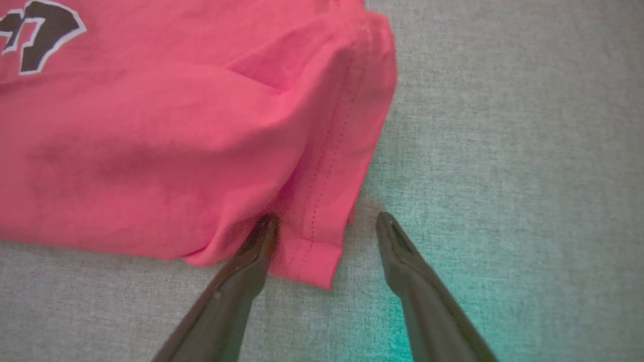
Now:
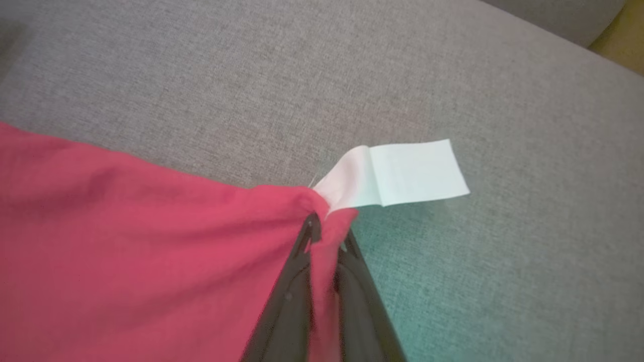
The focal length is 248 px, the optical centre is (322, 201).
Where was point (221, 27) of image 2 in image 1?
out of view
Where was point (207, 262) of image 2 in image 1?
[211, 29]
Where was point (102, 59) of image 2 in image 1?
out of view
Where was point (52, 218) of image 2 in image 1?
[74, 45]
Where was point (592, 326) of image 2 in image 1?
[588, 13]
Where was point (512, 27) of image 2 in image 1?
out of view
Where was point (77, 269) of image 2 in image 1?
[100, 68]
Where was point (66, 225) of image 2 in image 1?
[86, 45]
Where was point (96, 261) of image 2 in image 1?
[116, 58]
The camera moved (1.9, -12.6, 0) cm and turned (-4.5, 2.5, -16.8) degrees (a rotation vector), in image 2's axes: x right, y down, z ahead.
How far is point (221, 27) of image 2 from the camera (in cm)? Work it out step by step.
In image 1: out of view, so can't triangulate
Depth: about 13.4 cm
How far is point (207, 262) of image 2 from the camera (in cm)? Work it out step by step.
In image 1: (211, 29)
Lens distortion: small
With the camera's turn undone = (211, 29) rotated by (4.5, -2.5, 16.8) degrees = (253, -34)
Shift in y = -34 - 262 = -296 px
Pixels from centre = -34 - 201 = -235 px
Depth = (focal length * move down - pixels from centre * move ahead) / shift = (248 * (-12.6) - (-235) * 0) / (-296) = (-3124.8 - 0) / (-296) = -3124.8 / (-296) = 10.6 cm
